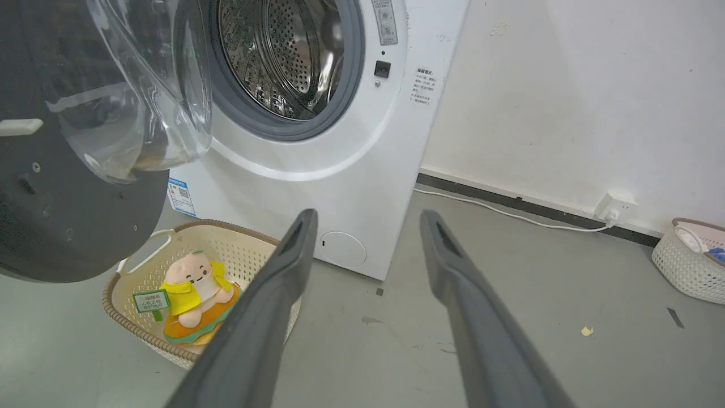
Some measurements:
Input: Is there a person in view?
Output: No, no person is visible in the photo.
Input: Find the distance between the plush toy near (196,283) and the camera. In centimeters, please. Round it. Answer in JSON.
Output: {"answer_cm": 47}
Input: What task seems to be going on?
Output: The robot seems to be doing laundry, perhaps moving items between a basket and the washing machine.
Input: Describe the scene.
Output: A white front-loading washing machine stands open against a white wall on a grey floor. A beige basket holding a plush toy sits in front of it on the left, and another light basket is at the right edge. A white cable runs along the wall to a plug, and two dark gripper fingers reach in from the bottom.
